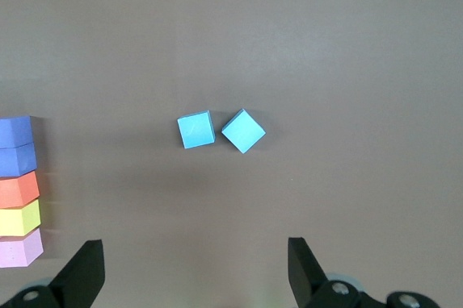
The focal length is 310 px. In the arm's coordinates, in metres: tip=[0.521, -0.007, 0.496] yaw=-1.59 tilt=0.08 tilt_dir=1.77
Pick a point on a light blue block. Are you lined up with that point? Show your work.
Light blue block: at (242, 131)
Going straight down, the gripper lands at: (227, 130)
Gap right in the picture ≈ 0.029 m
Gap up in the picture ≈ -0.001 m
Picture right, in the arm's axes = (cos(yaw), sin(yaw)) = (cos(-1.59), sin(-1.59)) = (-0.019, -1.000)
Picture up, in the arm's axes = (-sin(yaw), cos(yaw)) = (1.000, -0.019)
Move = gap right × picture right + gap up × picture up = 0.029 × (-0.019, -1.000) + (-0.001) × (1.000, -0.019) = (-0.002, -0.029) m
New position = tip + move = (0.521, -0.007) + (-0.002, -0.029) = (0.519, -0.036) m
Length of the move = √((-0.002)² + (-0.029)²) = 0.029 m
Lined up (within 0.02 m)? 0.029 ≥ 0.02, so no
